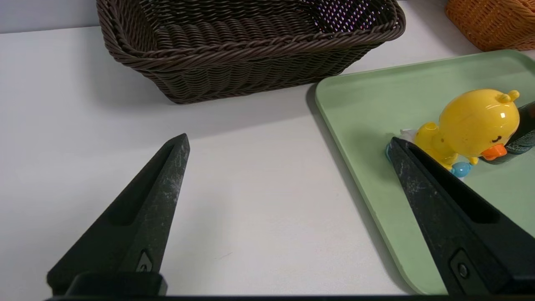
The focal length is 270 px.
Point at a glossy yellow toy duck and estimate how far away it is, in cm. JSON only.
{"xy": [474, 130], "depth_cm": 21.3}
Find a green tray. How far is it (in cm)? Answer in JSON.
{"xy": [376, 103], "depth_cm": 35.3}
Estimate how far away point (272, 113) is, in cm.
32.8
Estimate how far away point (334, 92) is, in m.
0.353
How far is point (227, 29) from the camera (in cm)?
37.9
